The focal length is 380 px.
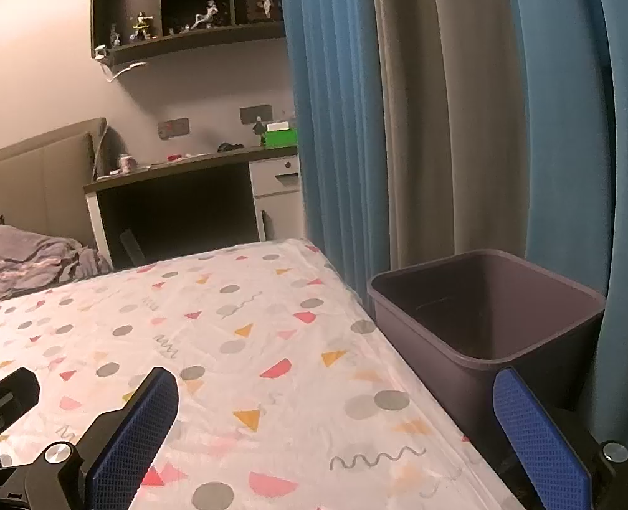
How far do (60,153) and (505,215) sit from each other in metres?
1.946

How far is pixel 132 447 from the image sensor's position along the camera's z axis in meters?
0.077

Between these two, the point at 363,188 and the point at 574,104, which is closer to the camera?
the point at 574,104

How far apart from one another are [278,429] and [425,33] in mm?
588

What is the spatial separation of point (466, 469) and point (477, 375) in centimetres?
8.5

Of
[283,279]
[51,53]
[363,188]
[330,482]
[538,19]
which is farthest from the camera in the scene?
[51,53]

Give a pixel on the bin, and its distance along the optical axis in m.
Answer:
(486, 320), 0.556 m

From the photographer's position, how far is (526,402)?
82mm

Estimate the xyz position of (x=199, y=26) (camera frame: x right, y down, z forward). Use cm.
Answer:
(-57.9, -113.5, 161.5)

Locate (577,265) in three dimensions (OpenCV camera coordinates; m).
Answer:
(0.322, 0.011, 0.393)

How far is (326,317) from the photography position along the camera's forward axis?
0.489 m

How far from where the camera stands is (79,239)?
1.599 m

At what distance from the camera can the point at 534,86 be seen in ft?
1.278

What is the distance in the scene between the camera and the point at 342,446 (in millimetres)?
280

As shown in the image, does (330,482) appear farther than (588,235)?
No

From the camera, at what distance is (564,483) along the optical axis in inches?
2.28

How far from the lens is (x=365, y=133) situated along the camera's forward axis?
719 mm

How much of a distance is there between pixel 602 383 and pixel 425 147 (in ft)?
1.436
